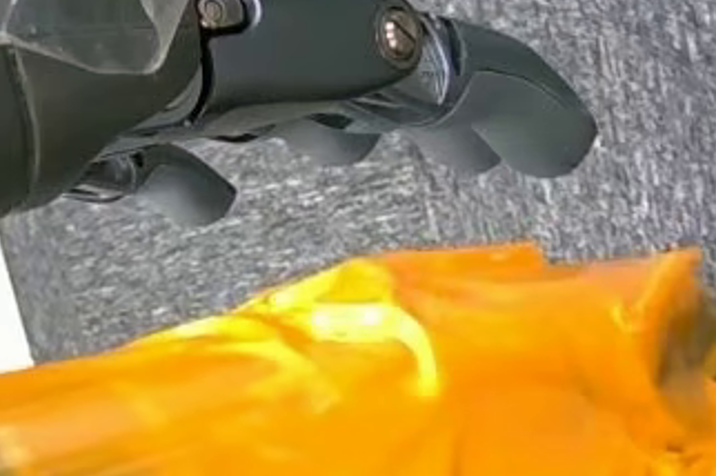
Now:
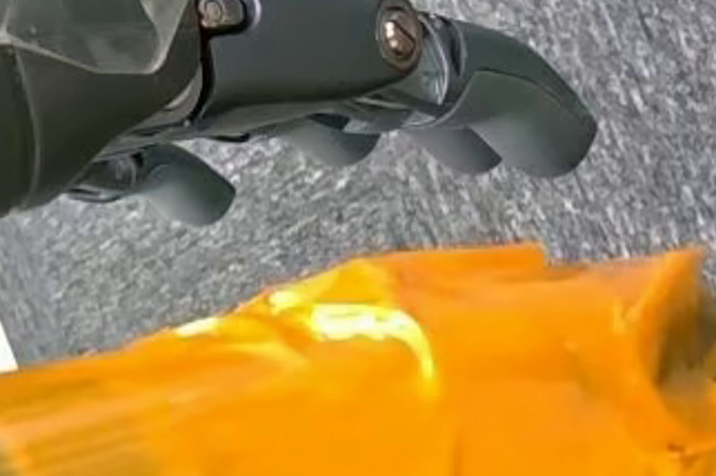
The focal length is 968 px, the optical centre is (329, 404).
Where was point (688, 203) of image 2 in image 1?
out of view
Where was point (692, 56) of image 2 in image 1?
out of view
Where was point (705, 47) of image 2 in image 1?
out of view
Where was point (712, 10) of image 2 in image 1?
out of view
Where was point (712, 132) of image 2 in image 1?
out of view
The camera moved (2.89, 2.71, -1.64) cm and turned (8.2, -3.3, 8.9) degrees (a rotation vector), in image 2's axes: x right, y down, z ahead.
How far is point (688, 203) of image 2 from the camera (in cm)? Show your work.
In image 1: out of view, so can't triangulate
Estimated depth ≈ 62.9 cm
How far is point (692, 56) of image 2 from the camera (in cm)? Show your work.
In image 1: out of view, so can't triangulate
Estimated depth ≈ 60.1 cm
